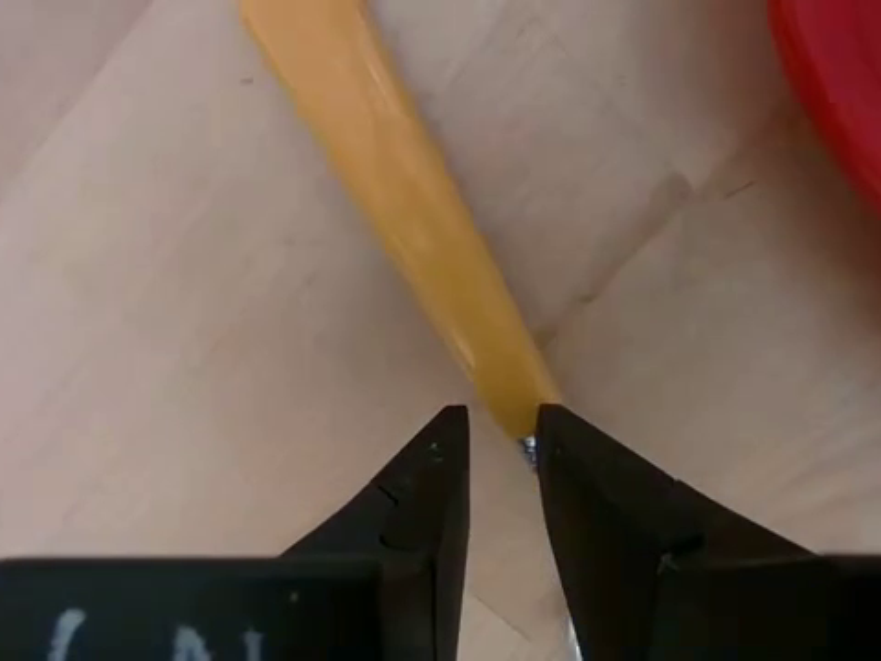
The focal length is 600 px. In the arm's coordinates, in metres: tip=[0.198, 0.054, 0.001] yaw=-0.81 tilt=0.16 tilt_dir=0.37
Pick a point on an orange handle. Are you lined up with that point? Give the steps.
Orange handle: pixel (503, 390)
Spot straight below the gripper: (499, 429)
Gap right in the picture ≈ 0.001 m
Gap up in the picture ≈ 0.008 m
Picture right, in the arm's axes = (cos(yaw), sin(yaw)) = (cos(-0.81), sin(-0.81)) = (0.689, -0.724)
Picture up, in the arm's axes = (-sin(yaw), cos(yaw)) = (0.724, 0.689)
Move = gap right × picture right + gap up × picture up = 0.001 × (0.689, -0.724) + 0.008 × (0.724, 0.689) = (0.006, 0.005) m
Goal = tip + move = (0.198, 0.054) + (0.006, 0.005) = (0.204, 0.059) m
Length of the move = √(0.006² + 0.005²) = 0.008 m
Lined up (within 0.02 m)? 0.008 < 0.02, so yes
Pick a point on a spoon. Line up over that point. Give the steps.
Spoon: pixel (406, 202)
Spot straight below the gripper: (499, 429)
Gap right in the picture ≈ -0.017 m
Gap up in the picture ≈ 0.043 m
Picture right, in the arm's axes = (cos(yaw), sin(yaw)) = (cos(-0.81), sin(-0.81)) = (0.689, -0.724)
Picture up, in the arm's axes = (-sin(yaw), cos(yaw)) = (0.724, 0.689)
Move = gap right × picture right + gap up × picture up = -0.017 × (0.689, -0.724) + 0.043 × (0.724, 0.689) = (0.019, 0.042) m
Goal = tip + move = (0.198, 0.054) + (0.019, 0.042) = (0.217, 0.096) m
Length of the move = √(0.019² + 0.042²) = 0.046 m
Lined up before the move (within 0.02 m)? 0.046 ≥ 0.02, so no
